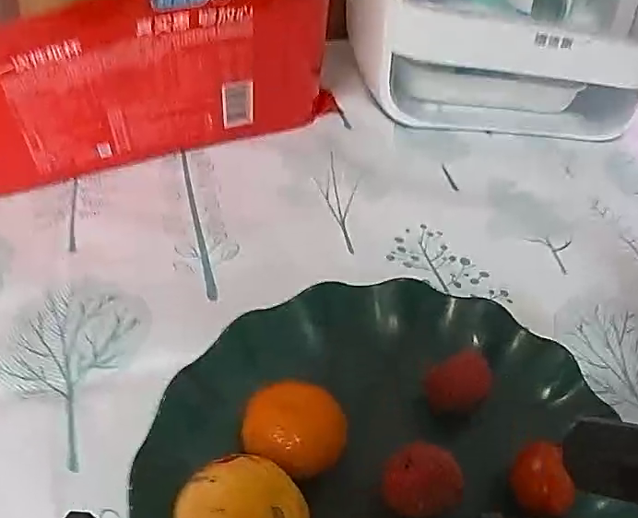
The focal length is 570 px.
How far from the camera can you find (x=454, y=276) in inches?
13.67

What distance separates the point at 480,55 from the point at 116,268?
0.291 metres

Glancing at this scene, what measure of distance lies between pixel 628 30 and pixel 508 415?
328 mm

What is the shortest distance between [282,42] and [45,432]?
289 millimetres

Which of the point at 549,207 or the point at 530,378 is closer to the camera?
the point at 530,378

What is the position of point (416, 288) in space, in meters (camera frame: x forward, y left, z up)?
(0.304, -0.053, -0.015)

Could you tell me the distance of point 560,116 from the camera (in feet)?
1.516

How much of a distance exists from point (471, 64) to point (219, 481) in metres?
0.334

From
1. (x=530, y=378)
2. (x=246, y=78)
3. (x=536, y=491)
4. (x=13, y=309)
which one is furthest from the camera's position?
(x=246, y=78)

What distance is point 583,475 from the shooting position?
0.418 feet

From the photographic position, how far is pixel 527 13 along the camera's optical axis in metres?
0.372

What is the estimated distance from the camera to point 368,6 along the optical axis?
0.409 metres

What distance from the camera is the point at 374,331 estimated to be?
0.295m

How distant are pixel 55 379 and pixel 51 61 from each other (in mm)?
197

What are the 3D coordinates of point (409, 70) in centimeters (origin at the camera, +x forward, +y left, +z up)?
(41.7, -7.0, 14.7)

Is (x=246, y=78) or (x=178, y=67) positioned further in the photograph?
(x=246, y=78)

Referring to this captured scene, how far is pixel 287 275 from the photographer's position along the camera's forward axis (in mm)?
341

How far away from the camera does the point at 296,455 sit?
0.745 feet

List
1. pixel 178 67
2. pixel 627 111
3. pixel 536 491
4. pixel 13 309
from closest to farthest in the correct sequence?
pixel 536 491 → pixel 13 309 → pixel 178 67 → pixel 627 111

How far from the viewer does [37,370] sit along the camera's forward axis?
28.8 centimetres

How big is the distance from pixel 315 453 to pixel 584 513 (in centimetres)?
13.5

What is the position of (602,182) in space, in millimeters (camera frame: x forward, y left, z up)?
(431, -235, 73)

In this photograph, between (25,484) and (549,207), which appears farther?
(549,207)
